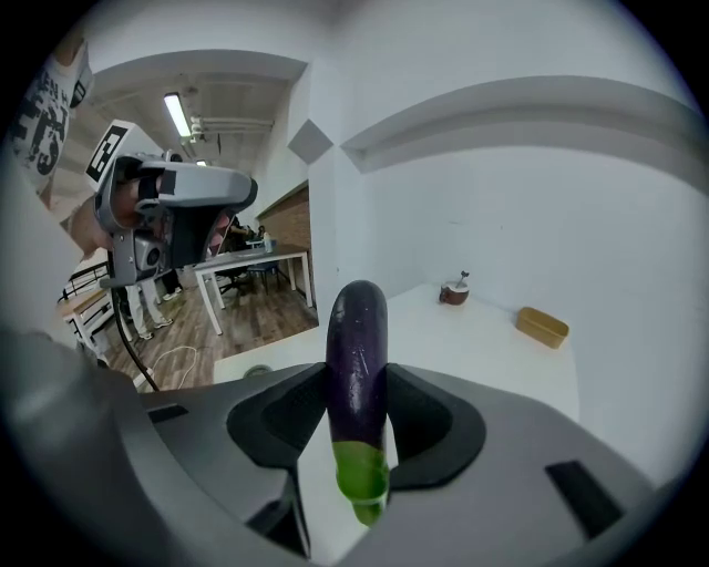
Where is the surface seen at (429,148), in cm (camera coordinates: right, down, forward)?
(31.9, -57.8, 58.3)

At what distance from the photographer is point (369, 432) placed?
0.252ft

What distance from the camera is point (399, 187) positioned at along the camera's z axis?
2.521 feet

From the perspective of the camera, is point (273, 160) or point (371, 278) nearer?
point (371, 278)

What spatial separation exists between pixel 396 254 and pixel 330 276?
50.4 cm

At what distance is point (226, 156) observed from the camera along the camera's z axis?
3.338 metres

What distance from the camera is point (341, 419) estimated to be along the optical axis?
0.081 metres

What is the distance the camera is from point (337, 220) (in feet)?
3.177

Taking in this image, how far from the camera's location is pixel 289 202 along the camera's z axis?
7.562 feet

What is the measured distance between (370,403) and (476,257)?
0.676 metres

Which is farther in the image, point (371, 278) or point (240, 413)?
point (371, 278)

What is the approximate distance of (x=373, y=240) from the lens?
3.296 ft

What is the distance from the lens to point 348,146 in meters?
0.832

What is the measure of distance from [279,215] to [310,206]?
6.931 ft

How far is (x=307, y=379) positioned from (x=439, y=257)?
0.745 m

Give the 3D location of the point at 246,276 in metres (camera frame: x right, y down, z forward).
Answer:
(-2.447, -0.105, 3.335)

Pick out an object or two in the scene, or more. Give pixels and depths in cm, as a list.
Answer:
- eggplant (357, 354): 9.5 cm

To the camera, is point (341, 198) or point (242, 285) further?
point (242, 285)
